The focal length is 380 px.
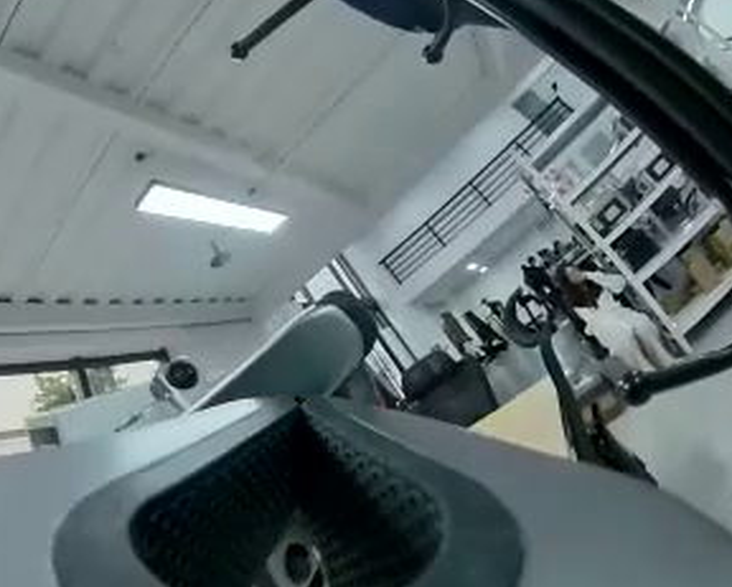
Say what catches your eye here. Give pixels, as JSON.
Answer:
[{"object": "leaning rack pole", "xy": [695, 151]}]

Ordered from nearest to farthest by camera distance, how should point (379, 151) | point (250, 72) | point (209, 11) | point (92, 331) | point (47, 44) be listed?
point (47, 44) → point (209, 11) → point (250, 72) → point (92, 331) → point (379, 151)

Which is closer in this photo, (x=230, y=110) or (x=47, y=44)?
(x=47, y=44)

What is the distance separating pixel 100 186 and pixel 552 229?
5848 mm

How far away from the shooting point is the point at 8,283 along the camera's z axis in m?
1.885

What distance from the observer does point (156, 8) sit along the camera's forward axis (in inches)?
46.14

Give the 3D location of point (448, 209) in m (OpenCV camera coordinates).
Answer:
(1.200, -1.173, 5.420)

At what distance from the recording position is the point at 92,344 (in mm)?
2638

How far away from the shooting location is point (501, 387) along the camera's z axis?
638.5 cm

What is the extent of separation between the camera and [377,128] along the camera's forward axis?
290.5 centimetres

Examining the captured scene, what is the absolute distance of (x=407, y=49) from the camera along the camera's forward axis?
7.552 ft

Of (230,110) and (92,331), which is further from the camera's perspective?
(92,331)

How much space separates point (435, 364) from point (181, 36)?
81.13 inches

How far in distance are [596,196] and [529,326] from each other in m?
2.130

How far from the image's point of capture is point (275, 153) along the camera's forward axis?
244.2cm

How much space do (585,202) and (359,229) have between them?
7.238 ft

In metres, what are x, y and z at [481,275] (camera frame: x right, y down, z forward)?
(1.736, -0.238, 5.777)

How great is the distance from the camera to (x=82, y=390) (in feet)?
8.387
